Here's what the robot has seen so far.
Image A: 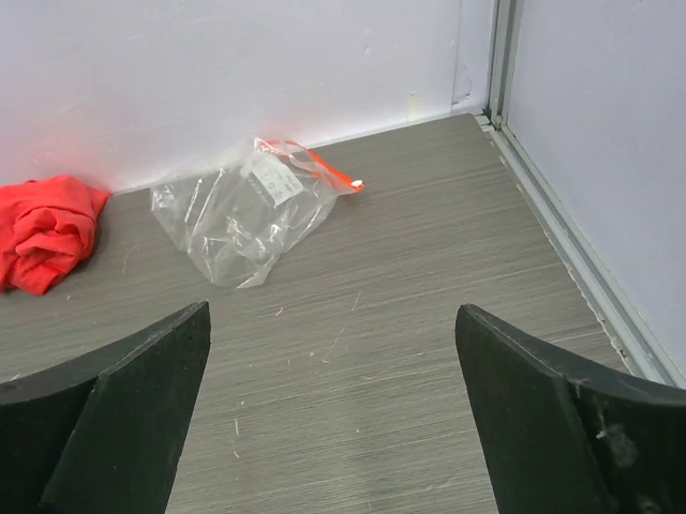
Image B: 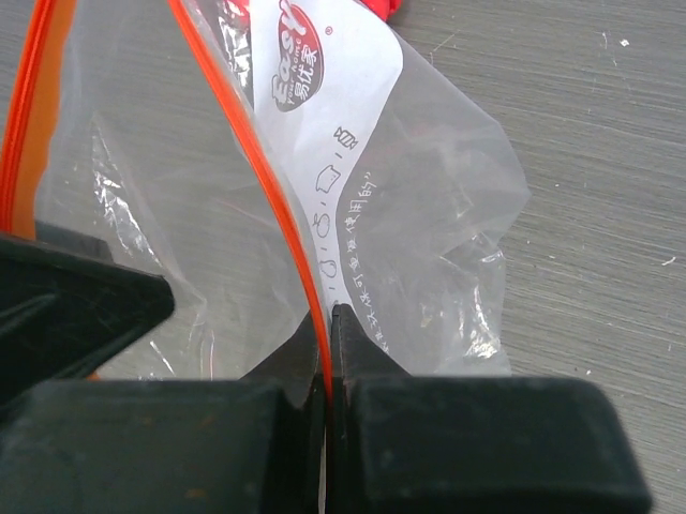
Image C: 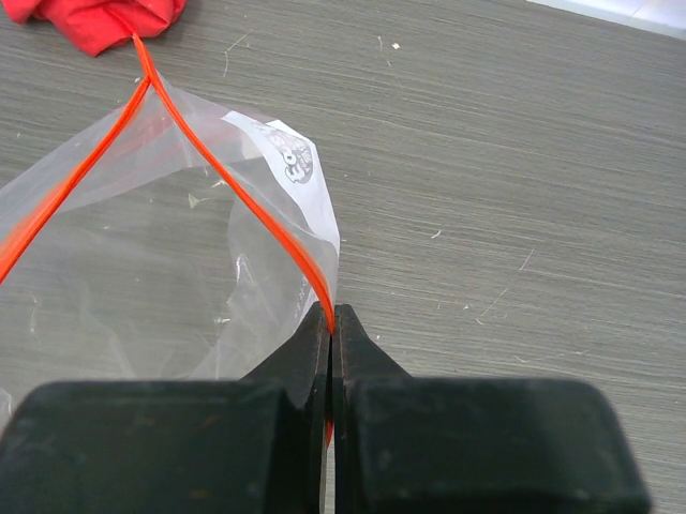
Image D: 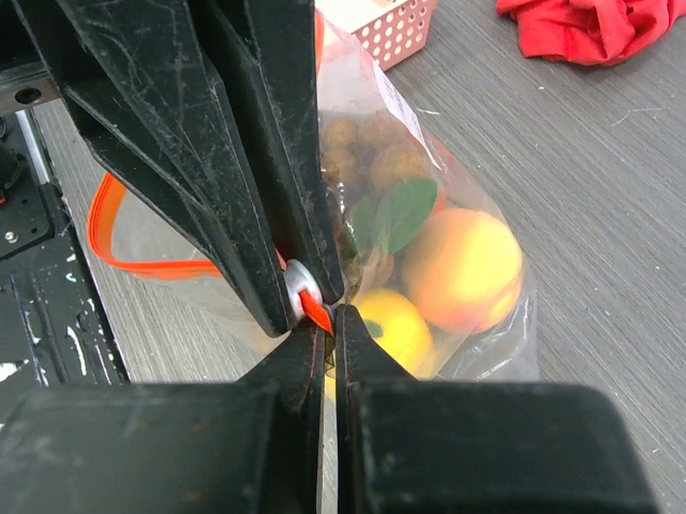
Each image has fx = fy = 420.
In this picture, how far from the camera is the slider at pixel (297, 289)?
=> 11.1 cm
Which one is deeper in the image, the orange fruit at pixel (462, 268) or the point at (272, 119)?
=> the orange fruit at pixel (462, 268)
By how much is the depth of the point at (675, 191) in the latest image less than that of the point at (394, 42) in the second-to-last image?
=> 6.1 cm
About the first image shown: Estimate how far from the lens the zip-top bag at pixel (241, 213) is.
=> 61.4 cm
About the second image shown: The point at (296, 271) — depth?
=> 35.3 cm
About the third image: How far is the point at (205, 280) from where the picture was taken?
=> 35.4 cm
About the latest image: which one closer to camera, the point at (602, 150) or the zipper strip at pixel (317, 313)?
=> the zipper strip at pixel (317, 313)
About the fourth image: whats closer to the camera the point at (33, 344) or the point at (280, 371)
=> the point at (280, 371)
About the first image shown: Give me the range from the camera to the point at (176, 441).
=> 11.9 cm
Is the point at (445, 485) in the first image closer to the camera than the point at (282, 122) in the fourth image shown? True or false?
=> false
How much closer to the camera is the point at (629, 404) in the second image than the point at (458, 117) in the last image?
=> 13.5 cm
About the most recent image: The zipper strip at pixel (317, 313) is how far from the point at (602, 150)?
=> 41.3 cm
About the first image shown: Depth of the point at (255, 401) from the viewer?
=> 43.5 cm
